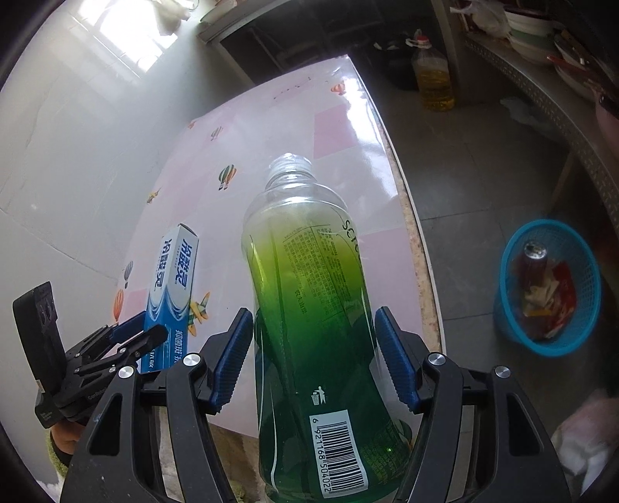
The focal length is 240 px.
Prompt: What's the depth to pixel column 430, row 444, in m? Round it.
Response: 0.04 meters

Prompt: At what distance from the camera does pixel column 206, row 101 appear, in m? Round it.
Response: 0.76 meters

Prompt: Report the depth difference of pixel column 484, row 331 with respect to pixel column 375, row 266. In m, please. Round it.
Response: 0.29 meters

